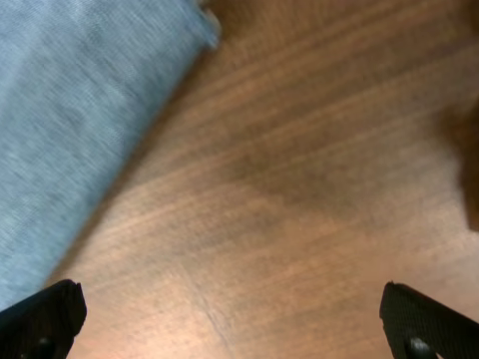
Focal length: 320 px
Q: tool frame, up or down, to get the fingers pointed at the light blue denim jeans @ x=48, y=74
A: up
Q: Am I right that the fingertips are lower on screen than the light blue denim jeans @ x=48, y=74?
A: yes
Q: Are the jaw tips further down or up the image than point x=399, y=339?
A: up
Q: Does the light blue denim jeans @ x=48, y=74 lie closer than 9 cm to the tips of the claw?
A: no
